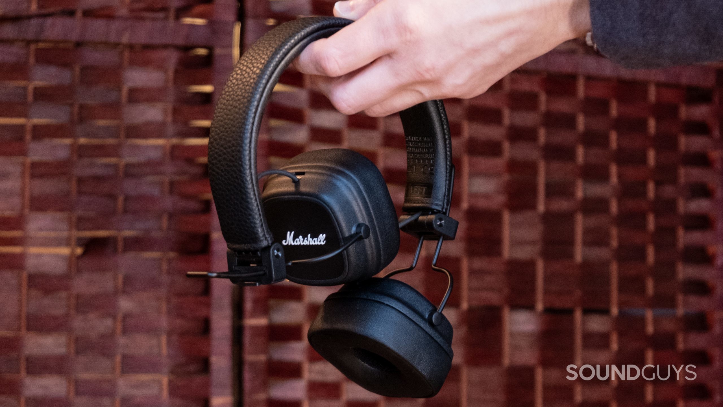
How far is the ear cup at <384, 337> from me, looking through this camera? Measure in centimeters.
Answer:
33.6 cm.
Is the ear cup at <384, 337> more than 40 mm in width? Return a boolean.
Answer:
True
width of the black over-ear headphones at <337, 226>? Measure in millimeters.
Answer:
137 mm.
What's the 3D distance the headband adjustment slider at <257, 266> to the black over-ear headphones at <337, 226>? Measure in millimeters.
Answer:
45 mm.
